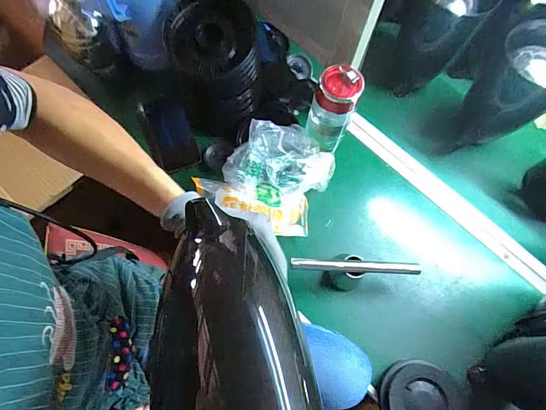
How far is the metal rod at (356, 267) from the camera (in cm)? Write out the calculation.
Edges: (289, 260), (421, 273)
Real size ≈ 20.5 cm
Apparent size = sqrt((421 - 289)^2 + (273 - 260)^2) = 133 px
Focal length ≈ 340 px
Distance = focal length * real size / apparent size = 340 * 20.5 / 133 = 52.4 cm
